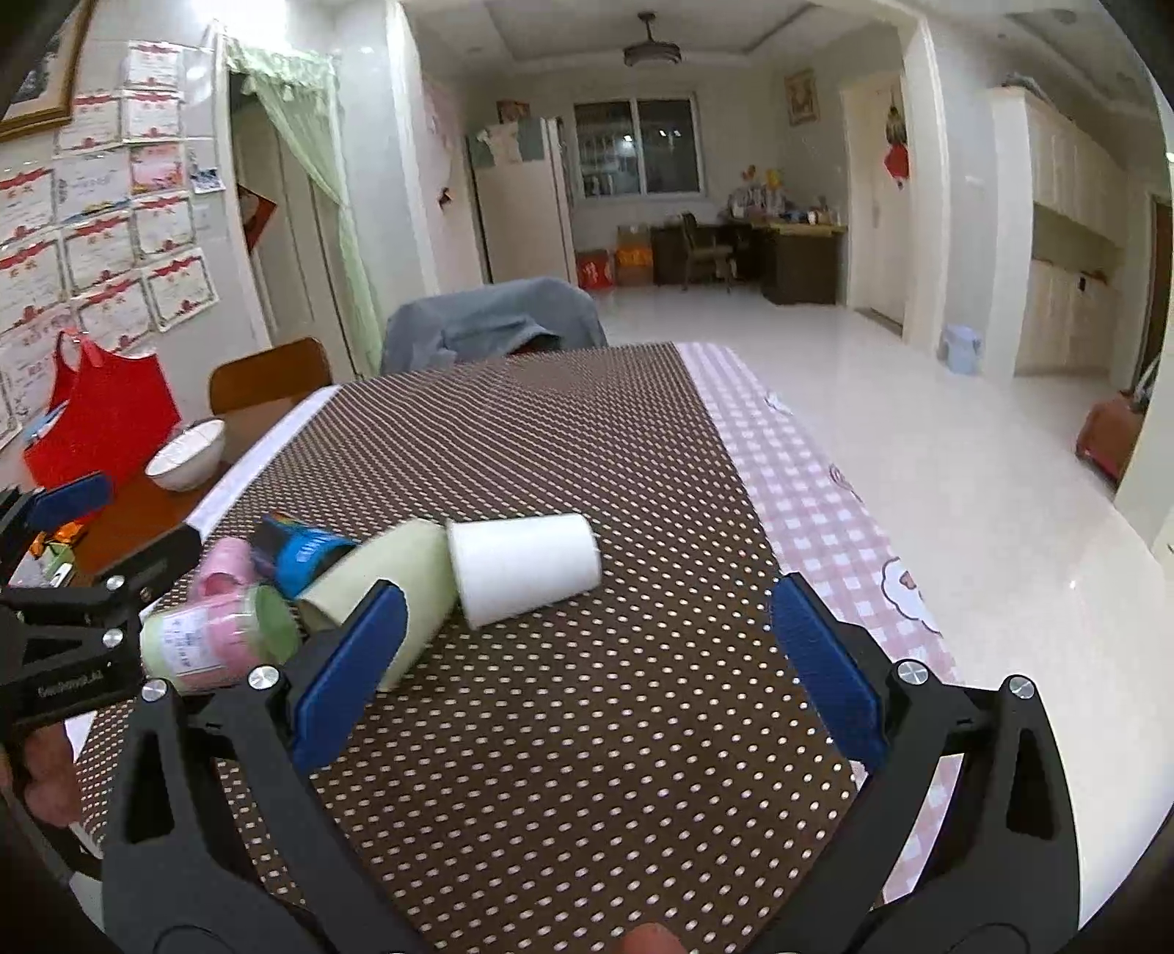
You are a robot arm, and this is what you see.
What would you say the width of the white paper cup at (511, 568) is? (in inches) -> about 2.3 in
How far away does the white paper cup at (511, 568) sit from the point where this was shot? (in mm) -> about 263 mm
